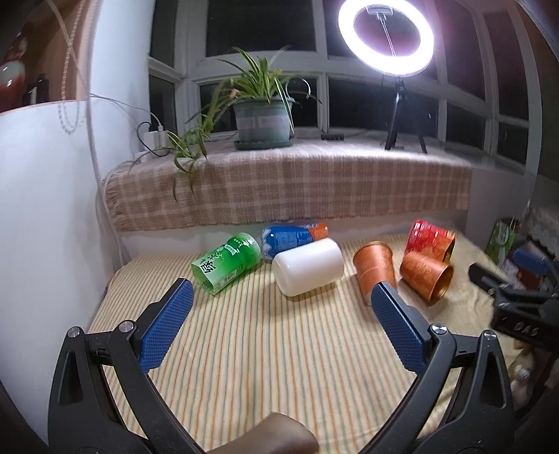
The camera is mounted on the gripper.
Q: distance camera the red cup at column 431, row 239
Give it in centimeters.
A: ~32.1 cm.
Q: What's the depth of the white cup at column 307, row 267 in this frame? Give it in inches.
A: ~11.8 in.
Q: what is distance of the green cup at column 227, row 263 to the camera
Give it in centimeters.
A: ~32.5 cm.
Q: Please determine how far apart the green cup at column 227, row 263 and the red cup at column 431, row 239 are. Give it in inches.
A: ~14.2 in.
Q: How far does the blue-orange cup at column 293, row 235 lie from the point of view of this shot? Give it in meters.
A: ~0.378 m.
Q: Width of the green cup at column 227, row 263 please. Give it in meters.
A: ~0.059 m.
